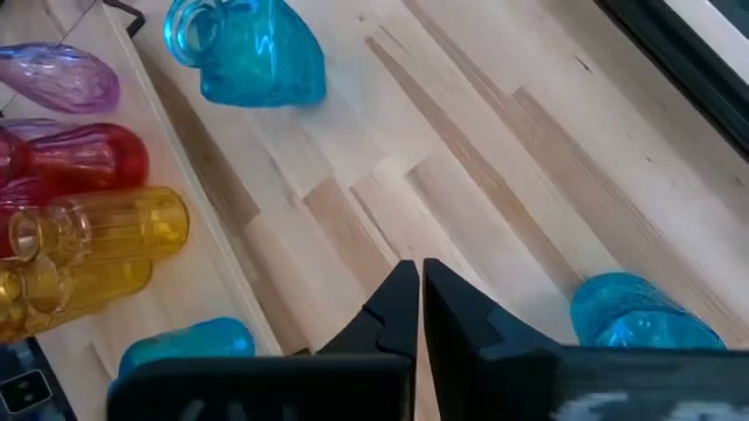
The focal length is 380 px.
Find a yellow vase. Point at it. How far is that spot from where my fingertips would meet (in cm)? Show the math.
Where the fingertips would meet: pixel (418, 276), depth: about 10.9 cm
Yellow vase: pixel (125, 226), depth: about 29.4 cm
Forward = object depth - fingertip depth = 29.4 - 10.9 = 18.5 cm
Right of the fingertips: about -21.0 cm
Down from the fingertips: about -0.7 cm
Total distance = sqrt(forward^2 + right^2 + down^2) = sqrt(18.5^2 + (-21.0)^2 + (-0.7)^2) = 28.0 cm
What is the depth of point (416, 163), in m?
0.318
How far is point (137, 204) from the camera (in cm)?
30.9
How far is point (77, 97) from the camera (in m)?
0.325
